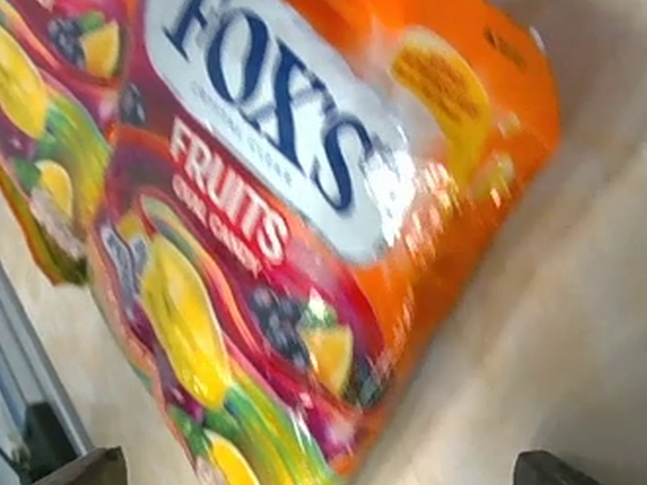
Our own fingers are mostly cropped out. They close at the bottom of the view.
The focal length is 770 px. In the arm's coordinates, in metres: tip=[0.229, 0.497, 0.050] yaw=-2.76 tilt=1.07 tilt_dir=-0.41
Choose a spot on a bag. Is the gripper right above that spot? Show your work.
Bag: pixel (338, 130)
Going straight down, the gripper lands at: (444, 431)
Gap right in the picture ≈ -0.006 m
Gap up in the picture ≈ 0.063 m
Picture right, in the arm's axes = (cos(yaw), sin(yaw)) = (cos(-2.76), sin(-2.76)) = (-0.928, -0.372)
Picture up, in the arm's axes = (-sin(yaw), cos(yaw)) = (0.372, -0.928)
Move = gap right × picture right + gap up × picture up = -0.006 × (-0.928, -0.372) + 0.063 × (0.372, -0.928) = (0.029, -0.056) m
Target = tip + move = (0.229, 0.497) + (0.029, -0.056) = (0.258, 0.441) m
Length of the move = √(0.029² + (-0.056)²) = 0.063 m
Lined up (within 0.02 m)? 0.063 ≥ 0.02, so no
